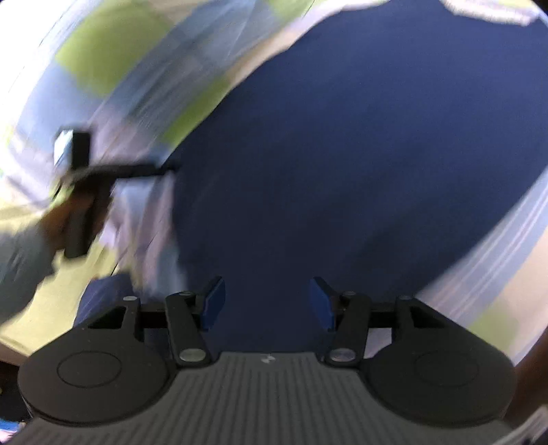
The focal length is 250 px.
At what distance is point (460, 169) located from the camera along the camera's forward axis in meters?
0.140

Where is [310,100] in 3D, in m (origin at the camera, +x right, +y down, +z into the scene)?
(0.045, -0.136, 0.254)

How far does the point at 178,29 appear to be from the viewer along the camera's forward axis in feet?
1.056

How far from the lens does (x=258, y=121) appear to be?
0.950 ft

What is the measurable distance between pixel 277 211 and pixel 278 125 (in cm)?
10.7

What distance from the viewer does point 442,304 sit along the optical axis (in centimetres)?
12.2

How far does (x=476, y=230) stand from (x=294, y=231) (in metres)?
0.139

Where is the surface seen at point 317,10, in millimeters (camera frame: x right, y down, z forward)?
(90, -401, 343)

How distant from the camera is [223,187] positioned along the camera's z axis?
0.277m

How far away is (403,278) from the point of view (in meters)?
0.142

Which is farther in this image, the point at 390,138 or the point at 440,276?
the point at 390,138

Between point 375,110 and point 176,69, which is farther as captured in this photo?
point 176,69

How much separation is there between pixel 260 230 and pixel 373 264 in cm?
10.5

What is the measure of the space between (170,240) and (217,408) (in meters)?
0.285

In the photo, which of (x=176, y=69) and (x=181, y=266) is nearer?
(x=181, y=266)

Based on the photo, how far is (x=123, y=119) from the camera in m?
0.379

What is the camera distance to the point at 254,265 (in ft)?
0.704

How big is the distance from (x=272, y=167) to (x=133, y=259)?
0.261m

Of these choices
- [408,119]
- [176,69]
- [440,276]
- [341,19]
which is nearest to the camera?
[440,276]

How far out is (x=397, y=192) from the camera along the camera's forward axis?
0.162m

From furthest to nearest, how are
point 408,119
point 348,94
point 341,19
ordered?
point 341,19 → point 348,94 → point 408,119

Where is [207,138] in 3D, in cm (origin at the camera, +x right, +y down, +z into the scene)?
(-9.0, -12.1, 34.2)

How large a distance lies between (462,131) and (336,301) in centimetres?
17.3
